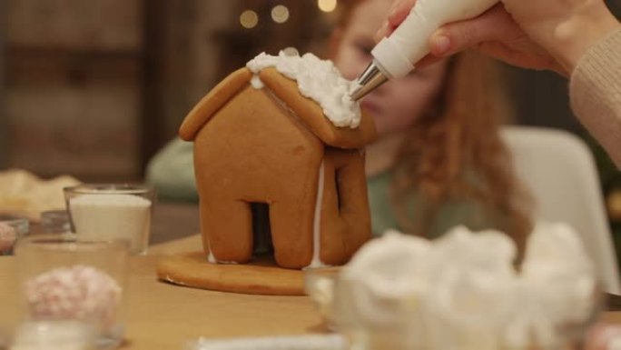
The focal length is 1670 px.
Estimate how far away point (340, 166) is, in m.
1.403
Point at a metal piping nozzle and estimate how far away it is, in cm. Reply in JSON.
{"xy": [369, 81], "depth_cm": 135.7}
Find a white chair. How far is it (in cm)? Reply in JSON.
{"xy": [565, 188], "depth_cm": 236.6}
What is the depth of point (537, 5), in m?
1.459
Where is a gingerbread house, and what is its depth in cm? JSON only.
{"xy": [277, 174], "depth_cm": 135.8}
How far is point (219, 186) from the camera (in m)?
1.388
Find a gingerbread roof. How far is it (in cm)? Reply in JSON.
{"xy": [290, 100], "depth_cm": 135.3}
